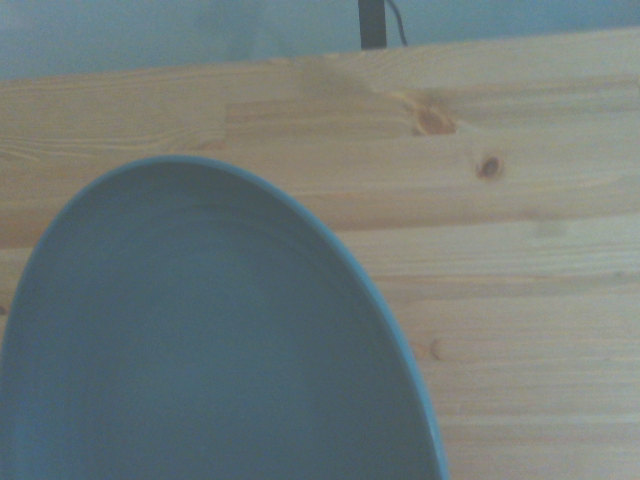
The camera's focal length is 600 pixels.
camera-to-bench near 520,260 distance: 48.9 cm
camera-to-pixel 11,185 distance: 54.3 cm
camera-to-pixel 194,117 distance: 54.9 cm
